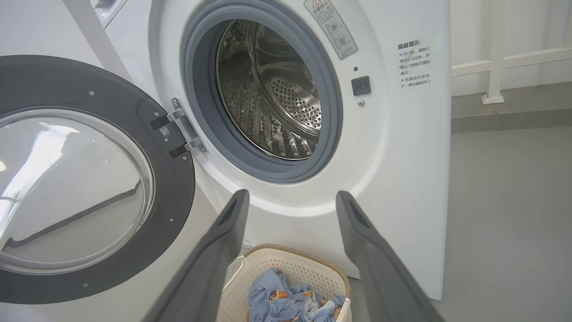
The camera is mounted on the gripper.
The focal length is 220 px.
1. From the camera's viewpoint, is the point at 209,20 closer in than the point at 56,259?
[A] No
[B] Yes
[B]
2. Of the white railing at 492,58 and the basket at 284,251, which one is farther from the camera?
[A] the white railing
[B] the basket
[A]
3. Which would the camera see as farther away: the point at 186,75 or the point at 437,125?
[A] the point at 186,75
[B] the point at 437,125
[A]
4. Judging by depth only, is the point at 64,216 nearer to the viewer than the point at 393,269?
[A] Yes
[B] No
[B]
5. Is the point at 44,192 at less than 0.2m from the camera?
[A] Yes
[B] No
[B]
